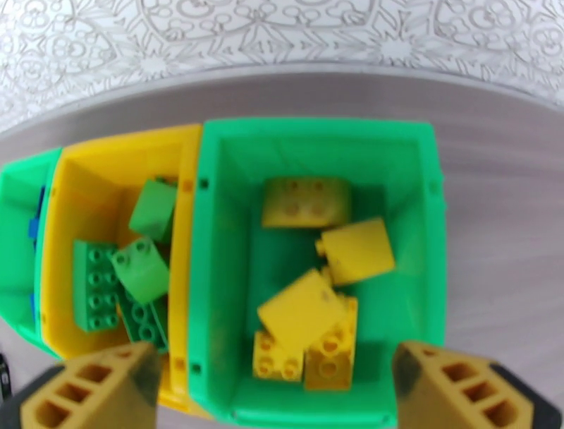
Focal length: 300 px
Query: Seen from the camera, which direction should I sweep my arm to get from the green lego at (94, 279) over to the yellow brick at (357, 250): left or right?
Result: right
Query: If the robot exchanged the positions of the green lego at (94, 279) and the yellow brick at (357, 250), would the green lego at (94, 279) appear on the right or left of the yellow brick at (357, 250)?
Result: right
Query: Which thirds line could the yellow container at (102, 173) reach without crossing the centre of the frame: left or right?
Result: left
